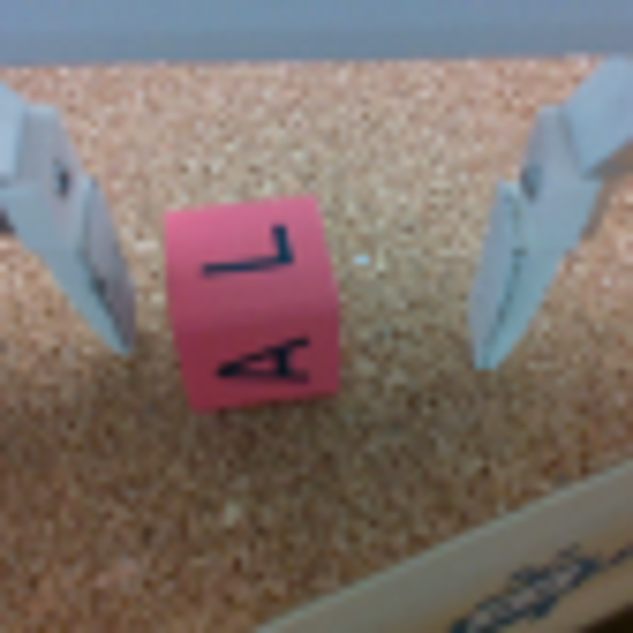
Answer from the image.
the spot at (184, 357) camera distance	6.6 inches
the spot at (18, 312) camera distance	8.0 inches
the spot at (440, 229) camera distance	8.7 inches
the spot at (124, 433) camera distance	7.2 inches
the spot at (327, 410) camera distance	7.4 inches
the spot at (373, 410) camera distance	7.4 inches
